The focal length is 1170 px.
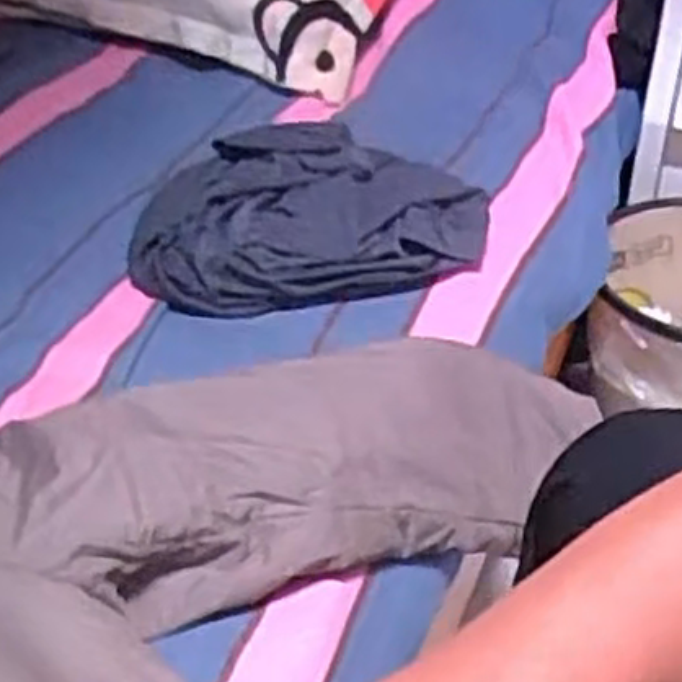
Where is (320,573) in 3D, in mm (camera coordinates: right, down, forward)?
(-11, 128, 638)

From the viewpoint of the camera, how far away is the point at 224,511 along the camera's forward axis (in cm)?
63.2

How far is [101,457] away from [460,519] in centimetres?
22.0

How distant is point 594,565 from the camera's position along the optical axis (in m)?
0.376

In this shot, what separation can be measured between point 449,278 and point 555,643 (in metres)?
0.550

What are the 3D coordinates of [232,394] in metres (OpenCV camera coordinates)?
(-0.063, 0.032, 0.698)

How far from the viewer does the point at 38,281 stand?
1.005 metres

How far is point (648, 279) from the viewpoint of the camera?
1166 millimetres

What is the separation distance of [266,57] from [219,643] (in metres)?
0.685

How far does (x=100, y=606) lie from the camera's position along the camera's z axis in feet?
1.933

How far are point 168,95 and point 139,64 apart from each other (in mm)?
57

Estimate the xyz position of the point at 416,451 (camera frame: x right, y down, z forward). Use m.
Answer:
(0.048, 0.069, 0.727)

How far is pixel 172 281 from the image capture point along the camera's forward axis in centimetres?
86.3

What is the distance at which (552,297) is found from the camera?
1151 mm

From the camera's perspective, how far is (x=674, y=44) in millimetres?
1097

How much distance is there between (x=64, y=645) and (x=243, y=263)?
0.359m

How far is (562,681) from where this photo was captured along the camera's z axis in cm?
34.6
